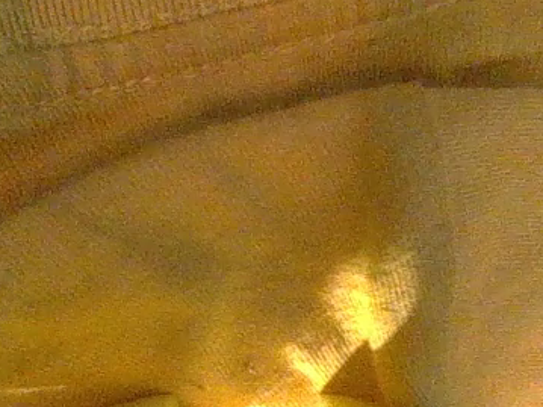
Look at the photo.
Give me the direct distance from the point at (x=325, y=256) to the point at (x=31, y=307).
[a] 0.088 m
[b] 0.059 m
[c] 0.040 m
[c]
How far into the scene is the point at (x=47, y=357), counting from the camera?
[a] 0.078 m
[b] 0.152 m
[c] 0.294 m
[d] 0.571 m
[a]
Say the depth of the point at (x=325, y=256).
[a] 0.082 m
[b] 0.027 m
[c] 0.047 m
[d] 0.142 m
[a]
From this vantage point, how far off is the point at (x=427, y=37)?
[a] 0.075 m
[b] 0.125 m
[a]
How much distance separates the camera from the point at (x=31, y=307)?
[a] 0.008 m
[b] 0.074 m
[c] 0.017 m
[d] 0.036 m
[b]
